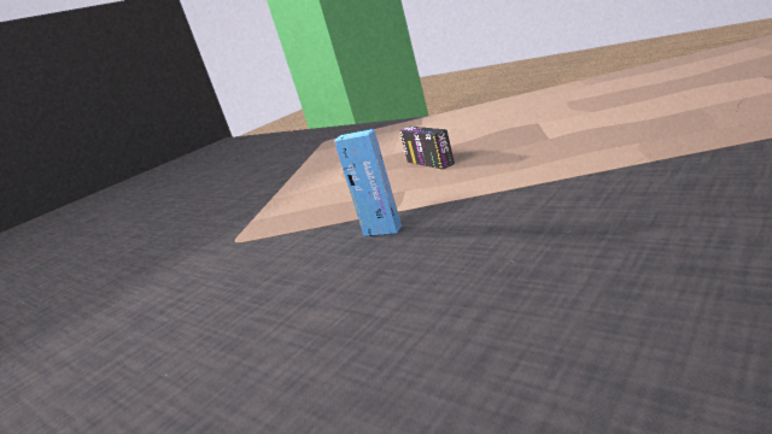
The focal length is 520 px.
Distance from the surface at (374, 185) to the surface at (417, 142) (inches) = 4.9 inches
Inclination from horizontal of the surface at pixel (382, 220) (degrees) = 90 deg
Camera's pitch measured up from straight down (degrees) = 69 deg
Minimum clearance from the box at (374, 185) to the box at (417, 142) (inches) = 3.8 inches
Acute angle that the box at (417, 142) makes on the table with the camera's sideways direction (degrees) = 59 deg
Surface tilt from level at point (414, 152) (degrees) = 90 deg
